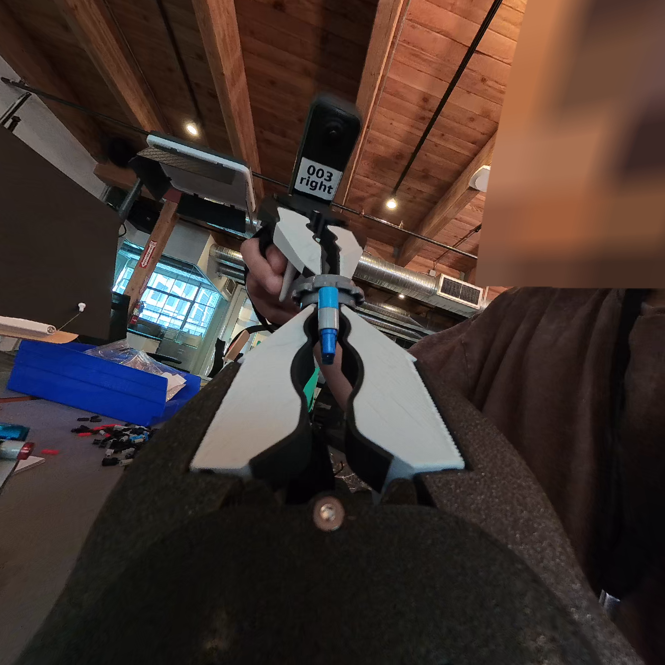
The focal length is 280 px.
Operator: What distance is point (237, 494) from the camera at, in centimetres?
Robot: 6.0 cm or so.
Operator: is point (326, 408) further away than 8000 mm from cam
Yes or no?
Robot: No.
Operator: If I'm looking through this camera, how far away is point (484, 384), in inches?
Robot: It's roughly 13.8 in from the lens.
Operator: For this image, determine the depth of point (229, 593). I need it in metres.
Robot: Depth: 0.042 m.
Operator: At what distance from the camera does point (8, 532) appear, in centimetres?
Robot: Estimated at 21.8 cm.
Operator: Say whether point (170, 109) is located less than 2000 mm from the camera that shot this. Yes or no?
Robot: No.
